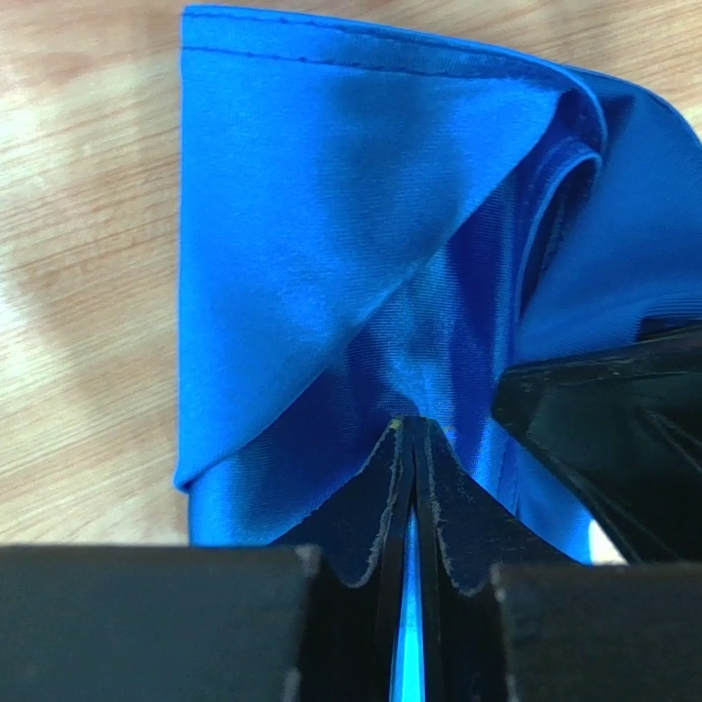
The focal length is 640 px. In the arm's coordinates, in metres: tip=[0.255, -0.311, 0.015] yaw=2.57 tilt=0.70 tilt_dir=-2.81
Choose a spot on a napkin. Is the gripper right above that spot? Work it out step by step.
Napkin: at (340, 220)
Going straight down, the gripper lands at: (399, 424)
Error right in the image ≈ -0.017 m
Error up in the image ≈ 0.052 m
Image right, in the arm's axes = (cos(yaw), sin(yaw)) = (cos(2.57), sin(2.57)) = (-0.841, 0.541)
Image up, in the arm's axes = (-sin(yaw), cos(yaw)) = (-0.541, -0.841)
Move = error right × image right + error up × image up = -0.017 × (-0.841, 0.541) + 0.052 × (-0.541, -0.841) = (-0.014, -0.053) m
New position = tip + move = (0.255, -0.311) + (-0.014, -0.053) = (0.241, -0.364) m
Distance to move = √((-0.014)² + (-0.053)²) = 0.055 m
Lined up (within 0.02 m)? 0.055 ≥ 0.02, so no
